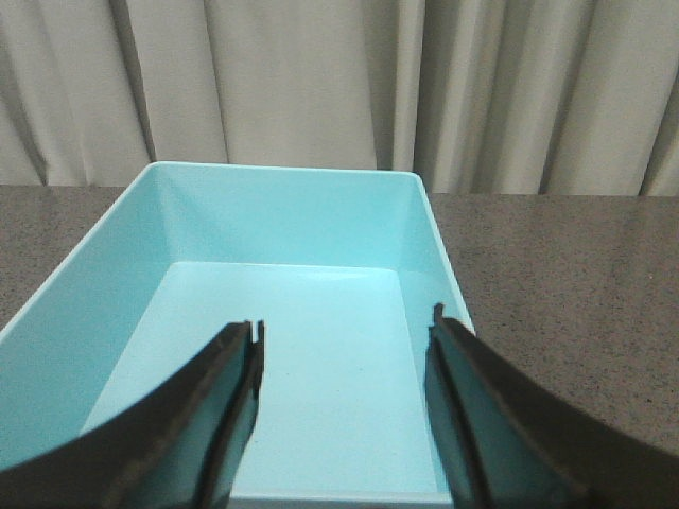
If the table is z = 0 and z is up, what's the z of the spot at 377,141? Relative to the table, the height of the spot at 377,141 is 2.3 inches.
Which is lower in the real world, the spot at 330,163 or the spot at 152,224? Of the spot at 330,163 and the spot at 152,224, the spot at 330,163 is lower.
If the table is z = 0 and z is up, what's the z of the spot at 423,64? Measured up from the table, the spot at 423,64 is at 6.0 inches.
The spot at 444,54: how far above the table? The spot at 444,54 is 6.6 inches above the table.
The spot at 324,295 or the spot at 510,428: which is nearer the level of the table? The one that's lower is the spot at 324,295.
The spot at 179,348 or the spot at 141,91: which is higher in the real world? The one that's higher is the spot at 141,91.
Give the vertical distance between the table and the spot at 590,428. The spot at 590,428 is 8.6 inches above the table.
